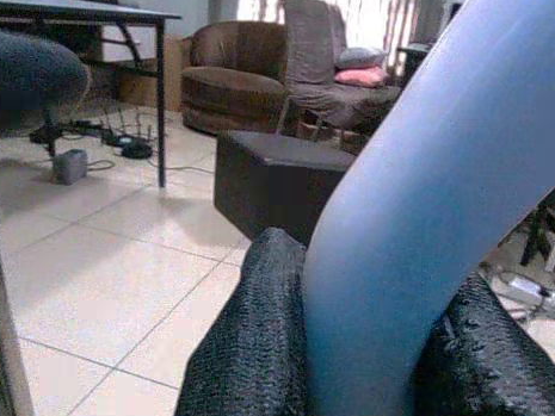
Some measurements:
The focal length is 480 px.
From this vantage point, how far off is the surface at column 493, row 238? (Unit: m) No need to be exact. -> 0.06 m
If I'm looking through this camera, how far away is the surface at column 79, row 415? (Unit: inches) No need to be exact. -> 33 in
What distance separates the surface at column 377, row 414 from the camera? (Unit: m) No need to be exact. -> 0.07 m
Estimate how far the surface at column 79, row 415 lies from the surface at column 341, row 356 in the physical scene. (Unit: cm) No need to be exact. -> 91 cm
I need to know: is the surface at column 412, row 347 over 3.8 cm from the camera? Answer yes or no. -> yes
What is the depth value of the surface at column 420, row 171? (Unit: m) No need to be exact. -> 0.06 m
